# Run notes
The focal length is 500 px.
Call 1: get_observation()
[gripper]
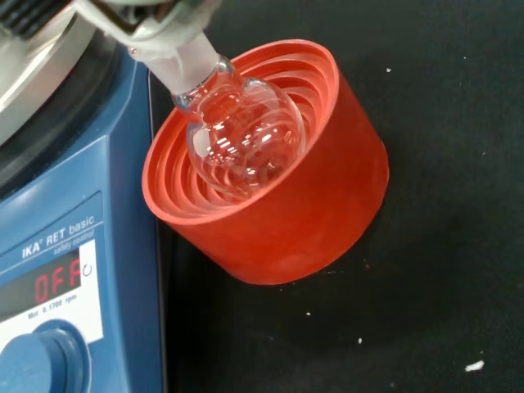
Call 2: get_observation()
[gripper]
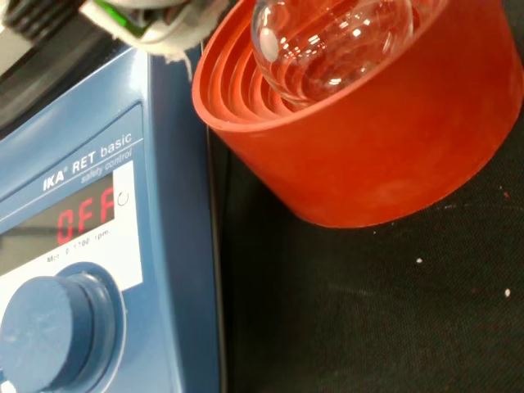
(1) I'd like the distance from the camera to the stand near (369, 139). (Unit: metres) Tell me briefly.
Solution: Looks like 0.127 meters.
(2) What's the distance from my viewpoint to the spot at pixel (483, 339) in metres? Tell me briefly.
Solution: About 0.116 meters from the camera.
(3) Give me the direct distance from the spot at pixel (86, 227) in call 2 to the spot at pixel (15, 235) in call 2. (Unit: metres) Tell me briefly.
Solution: Just about 0.037 meters.
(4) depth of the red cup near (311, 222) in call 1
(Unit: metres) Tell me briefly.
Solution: 0.181 meters.
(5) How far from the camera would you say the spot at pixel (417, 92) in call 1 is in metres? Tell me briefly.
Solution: Its depth is about 0.226 meters.
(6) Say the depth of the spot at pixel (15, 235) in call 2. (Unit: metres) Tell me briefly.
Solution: Roughly 0.175 meters.
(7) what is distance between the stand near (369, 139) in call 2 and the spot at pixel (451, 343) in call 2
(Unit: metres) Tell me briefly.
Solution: Looks like 0.053 meters.
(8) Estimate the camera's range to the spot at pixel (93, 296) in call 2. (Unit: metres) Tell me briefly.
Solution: 0.139 meters from the camera.
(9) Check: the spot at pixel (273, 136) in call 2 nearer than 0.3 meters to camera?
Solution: Yep
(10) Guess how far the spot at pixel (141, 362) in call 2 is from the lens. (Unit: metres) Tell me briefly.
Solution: 0.129 meters from the camera.
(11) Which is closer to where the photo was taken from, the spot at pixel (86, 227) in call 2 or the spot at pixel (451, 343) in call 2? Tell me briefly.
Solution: It looks like the spot at pixel (451, 343) in call 2 is nearer.
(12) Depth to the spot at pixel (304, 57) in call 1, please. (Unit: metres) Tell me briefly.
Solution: That's 0.207 meters.
